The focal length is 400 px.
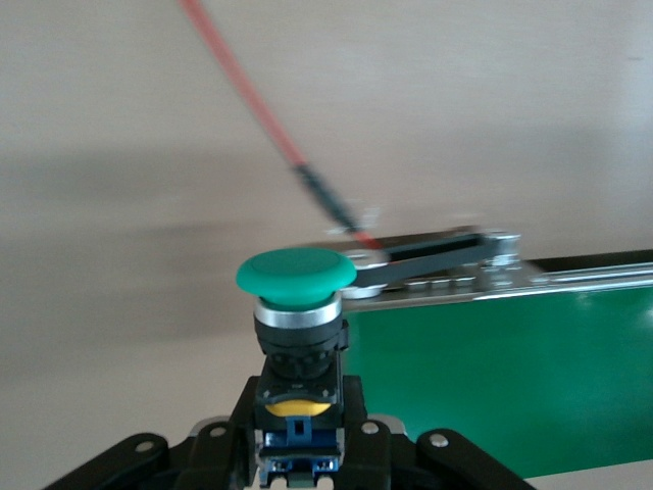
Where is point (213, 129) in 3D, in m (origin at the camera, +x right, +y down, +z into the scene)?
(-0.071, -0.074, 0.241)

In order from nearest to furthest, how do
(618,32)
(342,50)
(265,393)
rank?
(265,393) < (342,50) < (618,32)

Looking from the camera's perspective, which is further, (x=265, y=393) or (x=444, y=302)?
(x=444, y=302)

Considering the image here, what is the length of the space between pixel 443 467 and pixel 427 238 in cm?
20.2

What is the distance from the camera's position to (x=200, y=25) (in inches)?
8.72

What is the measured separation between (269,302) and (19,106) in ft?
0.700

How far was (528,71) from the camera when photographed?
0.257m

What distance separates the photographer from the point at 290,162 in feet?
0.833

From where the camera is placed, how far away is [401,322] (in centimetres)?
22.6

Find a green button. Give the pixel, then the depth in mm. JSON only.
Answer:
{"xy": [297, 274], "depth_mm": 115}

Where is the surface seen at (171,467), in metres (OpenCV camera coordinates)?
(-0.044, 0.060, 0.108)

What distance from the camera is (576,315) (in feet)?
0.796

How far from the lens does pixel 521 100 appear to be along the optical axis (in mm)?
263

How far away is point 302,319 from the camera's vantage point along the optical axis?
111 millimetres

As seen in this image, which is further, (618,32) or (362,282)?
(618,32)

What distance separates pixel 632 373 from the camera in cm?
26.5

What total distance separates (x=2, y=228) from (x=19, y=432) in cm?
15.7

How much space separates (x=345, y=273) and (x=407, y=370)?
143mm
